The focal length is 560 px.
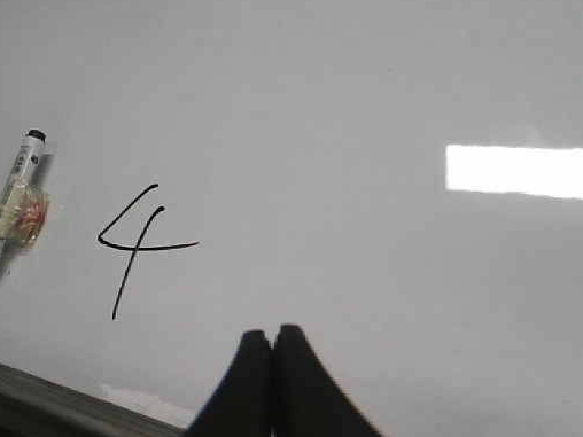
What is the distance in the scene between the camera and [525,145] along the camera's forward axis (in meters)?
0.324

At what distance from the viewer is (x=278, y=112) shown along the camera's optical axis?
0.400 meters

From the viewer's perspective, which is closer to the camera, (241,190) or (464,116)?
(464,116)

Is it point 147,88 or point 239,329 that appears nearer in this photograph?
point 239,329

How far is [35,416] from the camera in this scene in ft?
1.211

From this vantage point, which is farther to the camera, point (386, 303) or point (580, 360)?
point (386, 303)

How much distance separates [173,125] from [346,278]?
192 millimetres

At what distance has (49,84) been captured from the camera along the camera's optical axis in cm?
51.0

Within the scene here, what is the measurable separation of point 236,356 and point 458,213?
0.810 feet

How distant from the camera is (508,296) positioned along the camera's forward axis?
29.5 cm

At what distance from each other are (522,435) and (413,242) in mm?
111

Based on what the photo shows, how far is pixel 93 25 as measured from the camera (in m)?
0.517

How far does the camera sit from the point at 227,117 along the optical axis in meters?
0.416

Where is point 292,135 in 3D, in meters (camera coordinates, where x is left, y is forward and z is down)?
(0.000, 0.388, -0.057)

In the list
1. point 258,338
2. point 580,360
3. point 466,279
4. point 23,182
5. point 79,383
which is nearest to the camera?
point 258,338

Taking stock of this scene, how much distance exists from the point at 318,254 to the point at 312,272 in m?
0.012

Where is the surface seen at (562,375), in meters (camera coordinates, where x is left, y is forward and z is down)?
(-0.128, 0.273, 0.074)

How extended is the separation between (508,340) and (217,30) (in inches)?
12.59

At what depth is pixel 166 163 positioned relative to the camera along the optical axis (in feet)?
1.383

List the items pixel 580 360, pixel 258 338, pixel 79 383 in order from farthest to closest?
1. pixel 79 383
2. pixel 580 360
3. pixel 258 338

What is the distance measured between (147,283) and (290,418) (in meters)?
0.318

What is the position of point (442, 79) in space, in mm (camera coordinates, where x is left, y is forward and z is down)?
(-95, 360, -88)

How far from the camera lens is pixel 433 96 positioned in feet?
1.174
